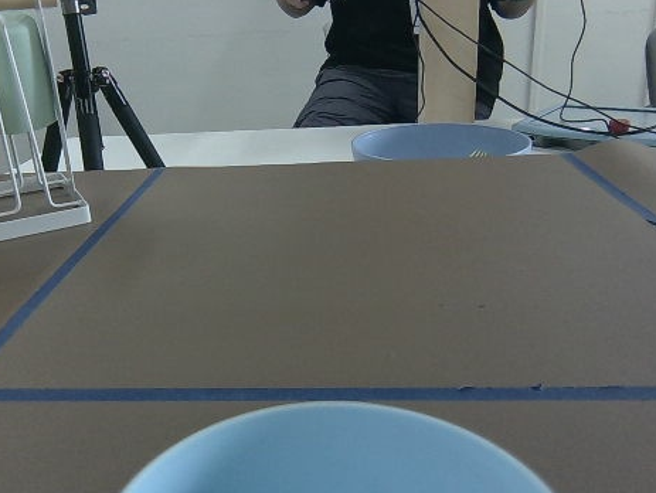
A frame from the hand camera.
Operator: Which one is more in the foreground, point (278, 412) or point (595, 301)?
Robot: point (278, 412)
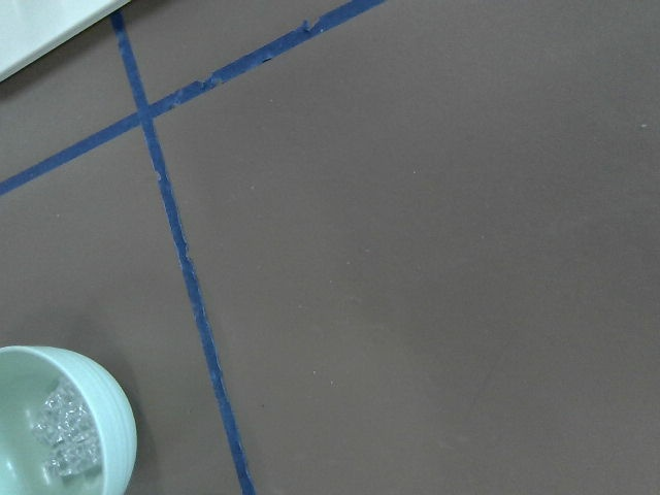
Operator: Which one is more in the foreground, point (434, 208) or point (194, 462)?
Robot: point (434, 208)
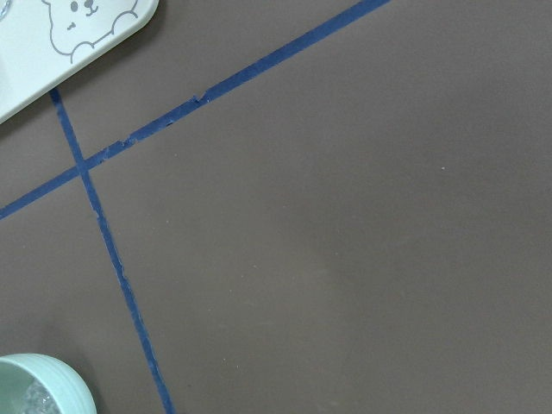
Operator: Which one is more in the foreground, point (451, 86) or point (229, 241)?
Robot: point (451, 86)
